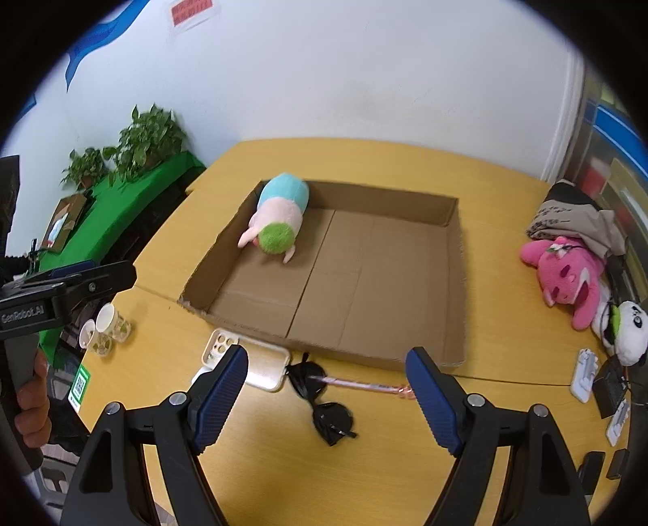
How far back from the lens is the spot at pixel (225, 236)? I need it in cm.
43.3cm
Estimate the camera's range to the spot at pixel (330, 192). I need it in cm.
51.9cm
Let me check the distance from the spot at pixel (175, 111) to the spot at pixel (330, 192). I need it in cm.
96.4cm
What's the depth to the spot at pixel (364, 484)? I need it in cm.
23.7cm
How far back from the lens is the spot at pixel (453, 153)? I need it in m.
0.700m
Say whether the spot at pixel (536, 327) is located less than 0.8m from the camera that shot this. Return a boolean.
true
